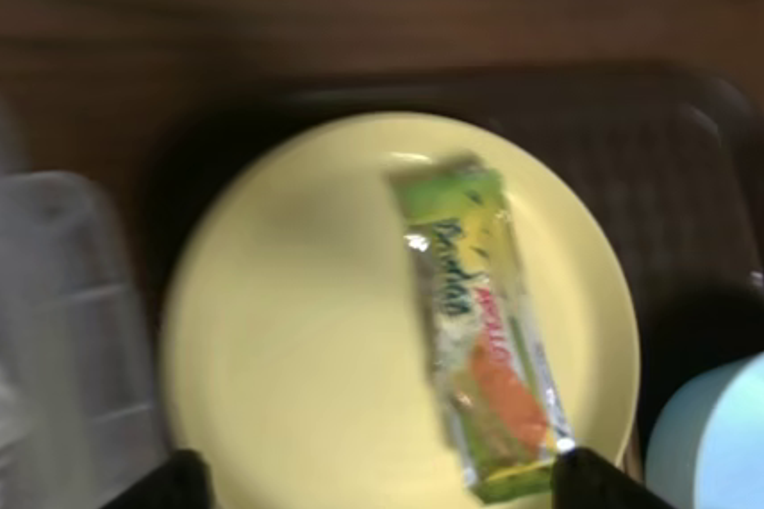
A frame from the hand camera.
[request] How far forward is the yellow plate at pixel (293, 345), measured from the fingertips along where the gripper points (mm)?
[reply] 124 millimetres
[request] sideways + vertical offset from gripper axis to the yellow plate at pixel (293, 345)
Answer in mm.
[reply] left: 33 millimetres, then down: 55 millimetres
